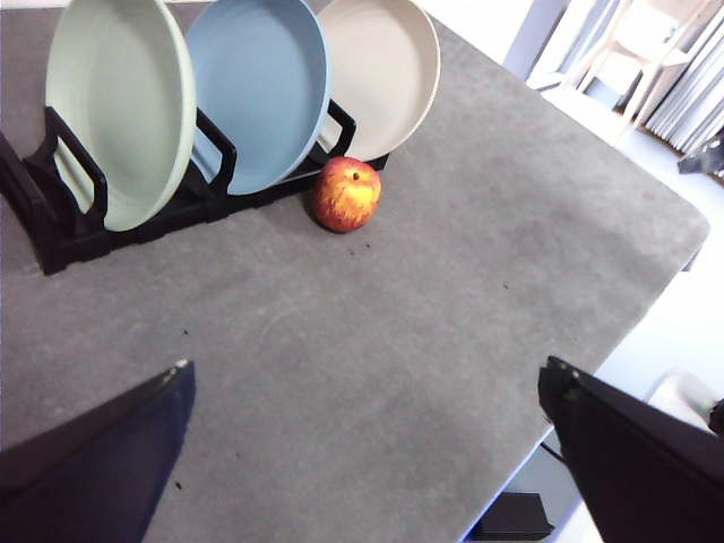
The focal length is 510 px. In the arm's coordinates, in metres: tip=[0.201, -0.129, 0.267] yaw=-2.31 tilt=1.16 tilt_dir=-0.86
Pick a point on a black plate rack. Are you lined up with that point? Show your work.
Black plate rack: at (68, 232)
Where the gripper would land if it went straight down: below the image
Gap right in the image ≈ -0.194 m
Gap up in the image ≈ 0.257 m
Image right, in the arm's axes = (cos(yaw), sin(yaw)) = (cos(-2.31), sin(-2.31)) = (-0.674, -0.739)
Image up, in the arm's axes = (-sin(yaw), cos(yaw)) = (0.739, -0.674)
Move = gap right * image right + gap up * image up = -0.194 * (-0.674, -0.739) + 0.257 * (0.739, -0.674) = (0.321, -0.030) m
New position = tip + move = (0.201, -0.129) + (0.321, -0.030) = (0.522, -0.159) m
Length of the move = sqrt(0.321^2 + (-0.030)^2) = 0.322 m
Lined up (within 0.02 m)? 0.322 >= 0.02, so no
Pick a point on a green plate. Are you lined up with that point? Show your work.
Green plate: at (119, 104)
Where the gripper would land if it went straight down: below the image
Gap right in the image ≈ -0.183 m
Gap up in the image ≈ 0.355 m
Image right, in the arm's axes = (cos(yaw), sin(yaw)) = (cos(-2.31), sin(-2.31)) = (-0.674, -0.739)
Image up, in the arm's axes = (-sin(yaw), cos(yaw)) = (0.739, -0.674)
Move = gap right * image right + gap up * image up = -0.183 * (-0.674, -0.739) + 0.355 * (0.739, -0.674) = (0.386, -0.104) m
New position = tip + move = (0.201, -0.129) + (0.386, -0.104) = (0.587, -0.233) m
Length of the move = sqrt(0.386^2 + (-0.104)^2) = 0.400 m
Lined up (within 0.02 m)? 0.400 >= 0.02, so no
